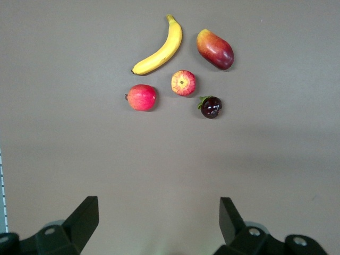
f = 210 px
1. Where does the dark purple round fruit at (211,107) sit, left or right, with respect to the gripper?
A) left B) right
B)
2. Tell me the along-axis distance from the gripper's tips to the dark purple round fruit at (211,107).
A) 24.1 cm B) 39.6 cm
B)
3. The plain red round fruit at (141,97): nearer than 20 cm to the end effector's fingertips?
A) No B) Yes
A)
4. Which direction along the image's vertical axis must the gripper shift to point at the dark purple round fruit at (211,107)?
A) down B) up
B)
